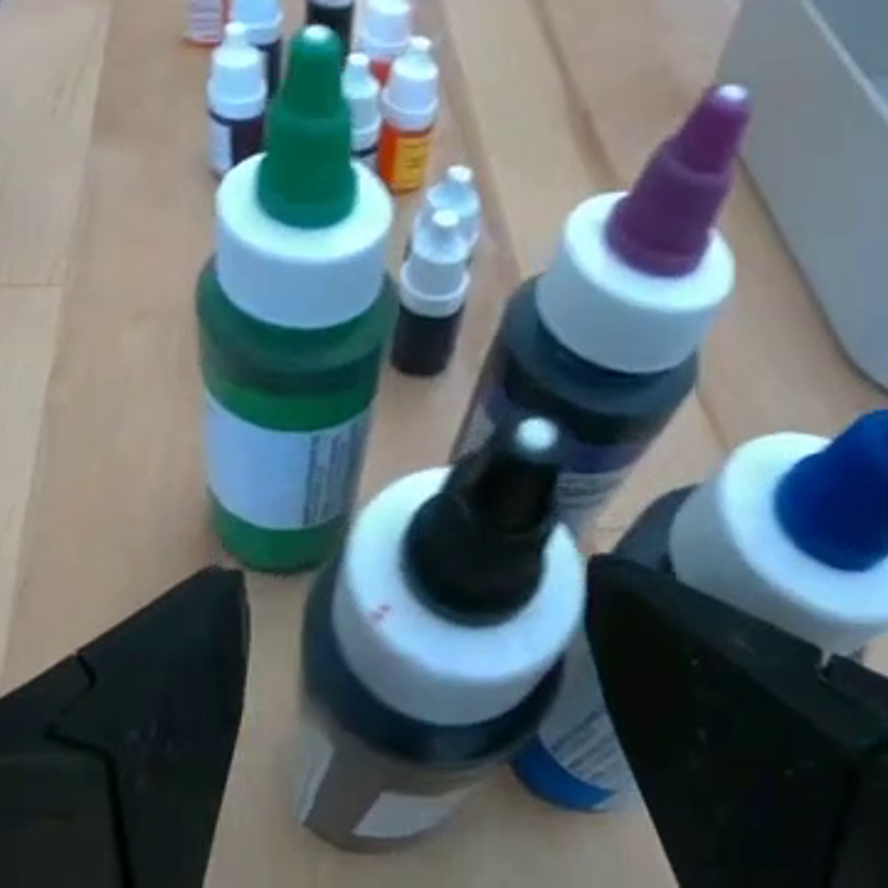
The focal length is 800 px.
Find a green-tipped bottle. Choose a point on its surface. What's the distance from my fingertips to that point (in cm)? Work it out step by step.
Where the fingertips would meet: at (422, 583), depth: about 10.9 cm
Green-tipped bottle: at (294, 349), depth: about 12.6 cm
Forward = object depth - fingertip depth = 12.6 - 10.9 = 1.7 cm
Right of the fingertips: about -1.8 cm
Down from the fingertips: about -3.4 cm
Straight-line distance = sqrt(forward^2 + right^2 + down^2) = sqrt(1.7^2 + (-1.8)^2 + (-3.4)^2) = 4.2 cm
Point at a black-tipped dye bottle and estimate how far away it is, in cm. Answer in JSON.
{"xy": [445, 647], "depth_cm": 8.9}
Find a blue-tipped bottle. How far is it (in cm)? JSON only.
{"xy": [822, 556], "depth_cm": 9.1}
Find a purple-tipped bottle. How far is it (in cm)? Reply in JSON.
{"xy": [617, 334], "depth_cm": 12.0}
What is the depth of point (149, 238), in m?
0.250
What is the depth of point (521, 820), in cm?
16.5
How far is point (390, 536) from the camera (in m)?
0.095
